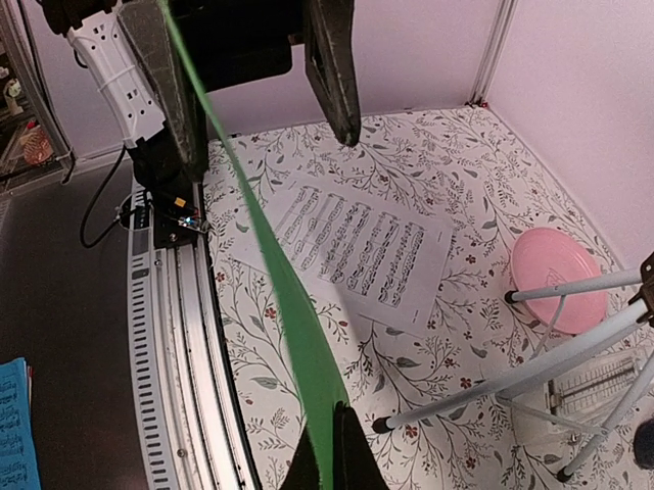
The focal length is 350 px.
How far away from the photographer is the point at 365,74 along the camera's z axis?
2.353ft

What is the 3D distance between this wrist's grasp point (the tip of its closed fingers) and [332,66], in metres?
0.118

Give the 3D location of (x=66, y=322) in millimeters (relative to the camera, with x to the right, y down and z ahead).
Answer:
(-392, 118, 411)

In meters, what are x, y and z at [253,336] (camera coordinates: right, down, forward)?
(-0.095, 0.119, 0.428)

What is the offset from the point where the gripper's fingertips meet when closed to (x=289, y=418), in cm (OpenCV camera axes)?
(-4.7, 15.2, 27.7)

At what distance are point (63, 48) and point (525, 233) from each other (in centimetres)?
87.8

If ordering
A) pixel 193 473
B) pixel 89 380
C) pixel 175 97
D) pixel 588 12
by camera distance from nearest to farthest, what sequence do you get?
pixel 175 97 < pixel 193 473 < pixel 89 380 < pixel 588 12

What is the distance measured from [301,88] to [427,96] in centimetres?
33.7

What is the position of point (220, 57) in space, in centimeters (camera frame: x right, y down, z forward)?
(-5.3, -9.1, 14.9)

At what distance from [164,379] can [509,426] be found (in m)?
0.443

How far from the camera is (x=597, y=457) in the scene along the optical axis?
322 mm

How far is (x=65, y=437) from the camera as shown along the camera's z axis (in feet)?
1.033

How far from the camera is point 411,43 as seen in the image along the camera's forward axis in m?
0.681

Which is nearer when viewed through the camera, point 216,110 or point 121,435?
point 121,435

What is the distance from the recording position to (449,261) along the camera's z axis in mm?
509

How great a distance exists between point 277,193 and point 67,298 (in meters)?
0.389

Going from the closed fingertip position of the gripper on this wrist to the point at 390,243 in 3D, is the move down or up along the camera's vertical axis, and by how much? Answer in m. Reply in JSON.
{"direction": "up", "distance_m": 0.052}

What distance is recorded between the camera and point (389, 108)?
32.23 inches

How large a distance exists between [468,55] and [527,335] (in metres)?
0.680

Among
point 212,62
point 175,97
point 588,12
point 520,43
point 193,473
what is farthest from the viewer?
point 520,43

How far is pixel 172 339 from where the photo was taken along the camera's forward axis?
41.5 cm

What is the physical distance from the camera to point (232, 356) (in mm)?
410

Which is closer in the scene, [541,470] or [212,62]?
[212,62]

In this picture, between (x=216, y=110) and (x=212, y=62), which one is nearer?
(x=212, y=62)

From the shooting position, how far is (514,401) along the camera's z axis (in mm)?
361

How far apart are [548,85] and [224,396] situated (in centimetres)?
84.8

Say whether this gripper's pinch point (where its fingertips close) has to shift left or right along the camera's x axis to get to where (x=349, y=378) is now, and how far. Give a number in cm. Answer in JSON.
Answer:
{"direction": "right", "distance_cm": 2.5}
